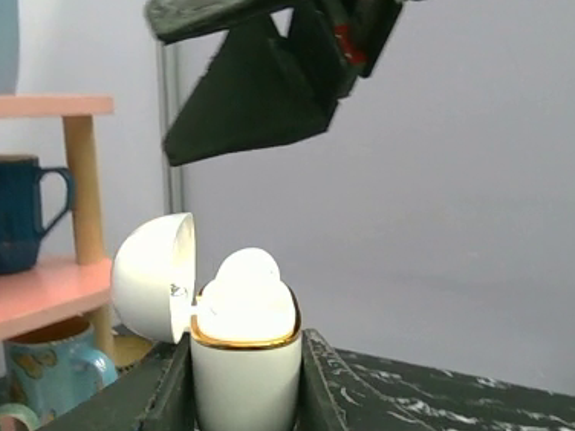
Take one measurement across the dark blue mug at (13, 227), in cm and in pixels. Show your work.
Real size ~ 11.3 cm
Opposite edges: (10, 156), (16, 272)
Size in the image = sqrt((16 - 10)**2 + (272 - 156)**2) = 116 px
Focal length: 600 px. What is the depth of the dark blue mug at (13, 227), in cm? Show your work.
Distance from the camera = focal length * real size / size in the image = 600 * 11.3 / 116 = 58.4 cm
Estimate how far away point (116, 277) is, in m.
0.116
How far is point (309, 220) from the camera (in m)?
0.937
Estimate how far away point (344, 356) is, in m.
0.855
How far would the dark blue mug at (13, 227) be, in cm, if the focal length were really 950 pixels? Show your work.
Distance from the camera = focal length * real size / size in the image = 950 * 11.3 / 116 = 92.5 cm
